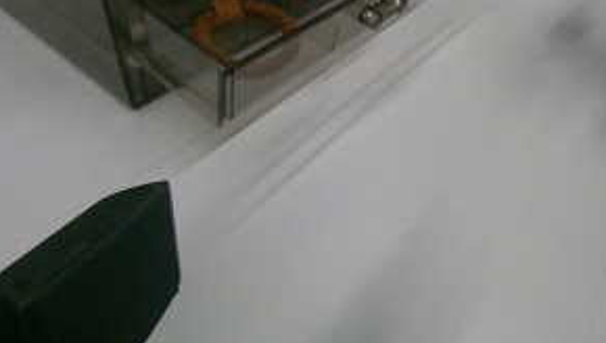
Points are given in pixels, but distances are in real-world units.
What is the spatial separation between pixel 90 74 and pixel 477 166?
215mm

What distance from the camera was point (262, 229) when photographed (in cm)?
21.1

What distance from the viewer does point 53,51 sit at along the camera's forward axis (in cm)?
27.0

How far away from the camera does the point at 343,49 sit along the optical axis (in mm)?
300

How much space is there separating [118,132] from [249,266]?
0.099m

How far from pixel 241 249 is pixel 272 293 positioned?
0.025m

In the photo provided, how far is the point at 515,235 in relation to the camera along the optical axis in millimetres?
219

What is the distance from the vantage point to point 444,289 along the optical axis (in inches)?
7.82

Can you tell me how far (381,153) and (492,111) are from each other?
0.088 meters

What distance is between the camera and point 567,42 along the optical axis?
0.334m

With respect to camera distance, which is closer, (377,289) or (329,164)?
(377,289)

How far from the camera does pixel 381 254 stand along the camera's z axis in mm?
207

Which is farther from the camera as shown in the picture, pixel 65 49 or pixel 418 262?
pixel 65 49

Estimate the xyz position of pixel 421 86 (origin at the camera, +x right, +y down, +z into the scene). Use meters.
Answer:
(0.076, -0.054, 0.283)

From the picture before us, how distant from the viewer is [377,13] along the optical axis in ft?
0.771

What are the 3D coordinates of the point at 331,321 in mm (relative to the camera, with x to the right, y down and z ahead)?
(12, 61, 187)

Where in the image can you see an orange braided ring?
(239, 15)

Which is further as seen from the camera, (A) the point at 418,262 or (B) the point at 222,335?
(A) the point at 418,262

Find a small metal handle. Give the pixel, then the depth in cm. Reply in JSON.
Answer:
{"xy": [385, 11], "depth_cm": 24.3}
